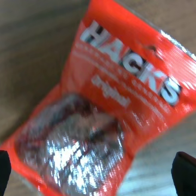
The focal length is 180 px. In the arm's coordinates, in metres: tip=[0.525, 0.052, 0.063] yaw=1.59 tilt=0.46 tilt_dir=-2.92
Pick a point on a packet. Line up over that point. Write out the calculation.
Packet: at (110, 103)
Going straight down, the gripper lands at: (93, 143)
Error right in the picture ≈ 0.013 m
Error up in the picture ≈ 0.030 m
Picture right, in the arm's axes = (cos(yaw), sin(yaw)) = (cos(1.59), sin(1.59)) = (-0.019, 1.000)
Picture up, in the arm's axes = (-sin(yaw), cos(yaw)) = (-1.000, -0.019)
Move = error right × picture right + error up × picture up = 0.013 × (-0.019, 1.000) + 0.030 × (-1.000, -0.019) = (-0.030, 0.012) m
Target = tip + move = (0.525, 0.052) + (-0.030, 0.012) = (0.495, 0.064) m
Length of the move = √((-0.030)² + 0.012²) = 0.032 m
Already lined up (within 0.02 m)? 0.032 ≥ 0.02, so no
